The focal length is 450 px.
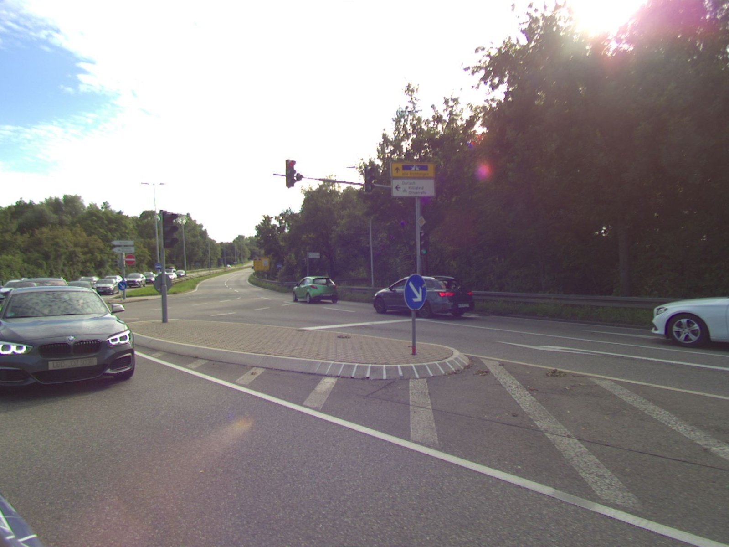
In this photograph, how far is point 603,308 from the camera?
14.2 meters

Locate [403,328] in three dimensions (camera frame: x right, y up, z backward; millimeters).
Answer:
(1087, -1497, -12700)

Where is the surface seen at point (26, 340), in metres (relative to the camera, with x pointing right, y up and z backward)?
(-4.70, -0.90, -6.18)

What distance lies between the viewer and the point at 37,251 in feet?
202

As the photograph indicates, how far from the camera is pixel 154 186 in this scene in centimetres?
4291

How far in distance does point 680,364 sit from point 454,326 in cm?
653

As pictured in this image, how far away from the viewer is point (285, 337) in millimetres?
10119

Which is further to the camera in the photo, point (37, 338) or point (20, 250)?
point (20, 250)

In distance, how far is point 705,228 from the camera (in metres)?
15.0

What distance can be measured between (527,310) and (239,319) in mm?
10170

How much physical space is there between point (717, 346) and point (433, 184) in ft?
47.8

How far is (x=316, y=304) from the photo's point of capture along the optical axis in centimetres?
2465

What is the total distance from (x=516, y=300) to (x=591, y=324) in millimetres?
3625

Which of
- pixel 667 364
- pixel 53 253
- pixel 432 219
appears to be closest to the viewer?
pixel 667 364

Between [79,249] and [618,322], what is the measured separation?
8698cm

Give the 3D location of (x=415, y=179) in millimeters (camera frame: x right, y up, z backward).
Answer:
(2616, 4755, -23652)

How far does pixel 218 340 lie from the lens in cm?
971

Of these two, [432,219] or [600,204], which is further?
[432,219]

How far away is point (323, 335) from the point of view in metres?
10.5

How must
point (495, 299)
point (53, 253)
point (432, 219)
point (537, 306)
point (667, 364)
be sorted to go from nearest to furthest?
point (667, 364)
point (537, 306)
point (495, 299)
point (432, 219)
point (53, 253)

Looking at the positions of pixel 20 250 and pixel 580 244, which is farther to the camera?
pixel 20 250

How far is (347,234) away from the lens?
34.6 metres

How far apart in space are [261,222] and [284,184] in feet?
140
